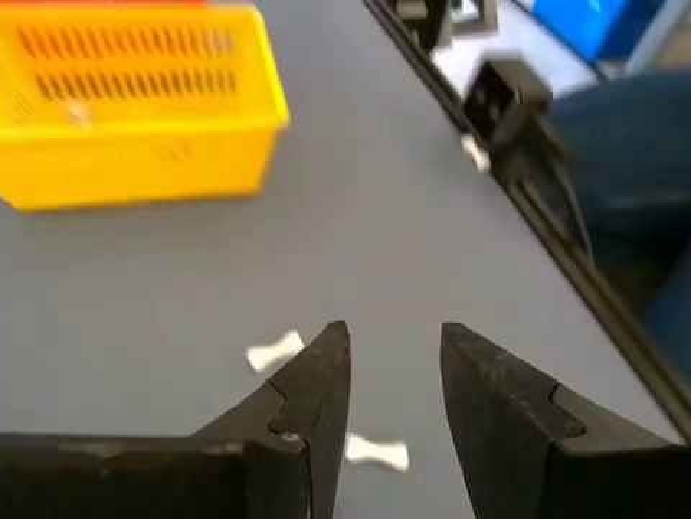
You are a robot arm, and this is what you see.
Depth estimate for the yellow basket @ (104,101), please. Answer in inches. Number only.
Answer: 11.4
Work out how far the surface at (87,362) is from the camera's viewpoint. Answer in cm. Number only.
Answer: 19.2
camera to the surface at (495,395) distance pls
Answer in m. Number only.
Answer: 0.073
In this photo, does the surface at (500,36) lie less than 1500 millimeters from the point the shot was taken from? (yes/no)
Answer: No.
